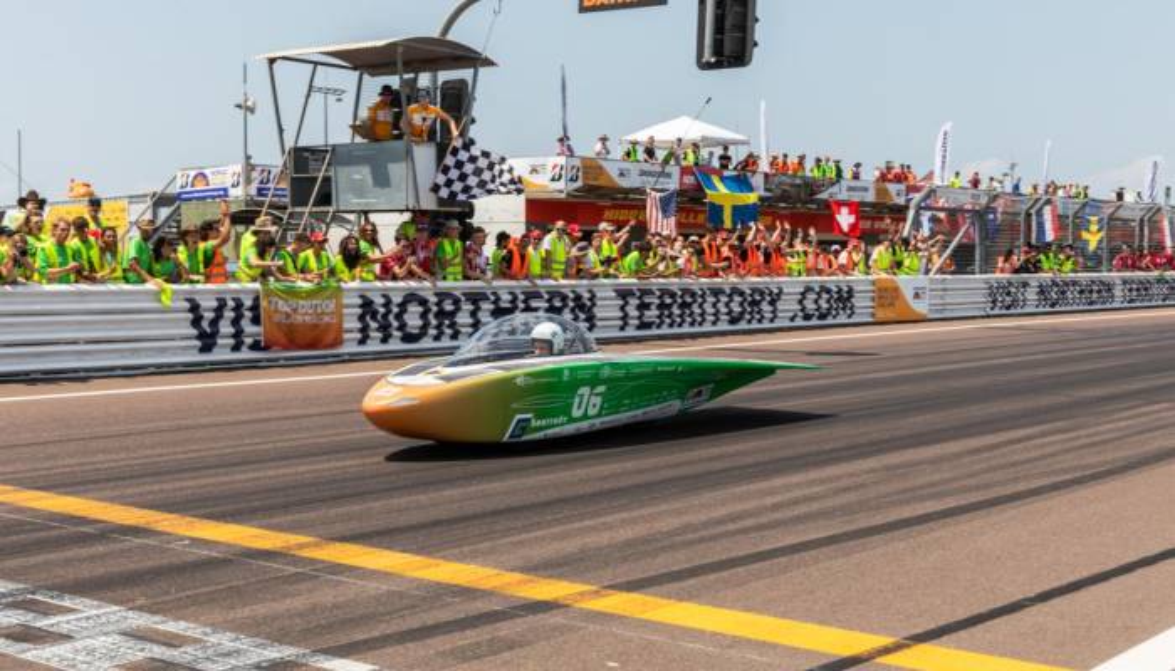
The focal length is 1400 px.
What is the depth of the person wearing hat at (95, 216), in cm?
1527.0
